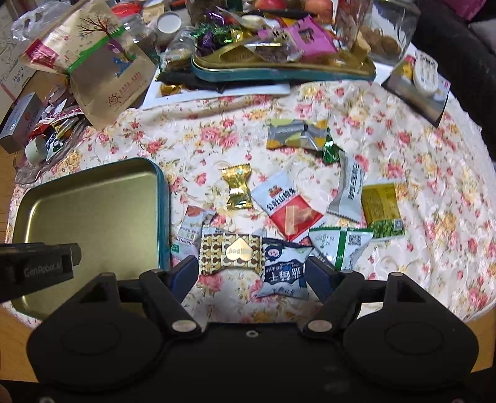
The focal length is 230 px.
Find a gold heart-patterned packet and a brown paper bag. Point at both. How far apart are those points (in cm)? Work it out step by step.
Gold heart-patterned packet: pixel (231, 253), depth ≈ 21.4 cm
Brown paper bag: pixel (102, 71), depth ≈ 25.6 cm
Gap across the image ≈ 32.7 cm
Depth gap = 25.6 − 21.4 = 4.2 cm
Distance = √(gap across the image² + depth gap²) = √(32.7² + 4.2²) = 33.0 cm
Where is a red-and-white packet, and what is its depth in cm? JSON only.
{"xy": [288, 208], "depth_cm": 23.7}
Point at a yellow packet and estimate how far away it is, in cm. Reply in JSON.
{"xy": [380, 205], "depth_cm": 23.2}
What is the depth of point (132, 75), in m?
0.292
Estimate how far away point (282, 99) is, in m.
0.300
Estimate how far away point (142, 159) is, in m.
0.247
